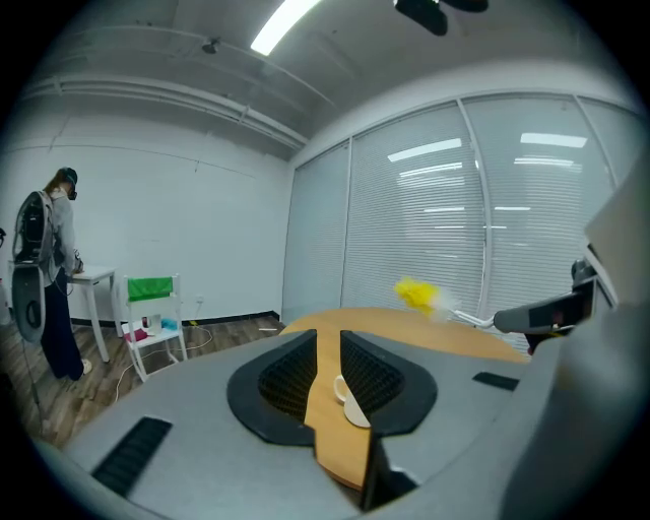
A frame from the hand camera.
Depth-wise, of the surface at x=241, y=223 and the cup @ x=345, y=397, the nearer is the cup @ x=345, y=397.
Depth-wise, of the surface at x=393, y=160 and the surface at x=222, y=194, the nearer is the surface at x=393, y=160.
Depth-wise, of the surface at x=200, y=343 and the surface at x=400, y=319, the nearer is the surface at x=400, y=319.
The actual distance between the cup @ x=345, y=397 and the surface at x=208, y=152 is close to 2.6 m.
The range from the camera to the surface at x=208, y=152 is 1.5 m.
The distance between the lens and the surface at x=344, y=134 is 1.4 m.
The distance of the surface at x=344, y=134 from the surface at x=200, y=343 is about 2.8 m.
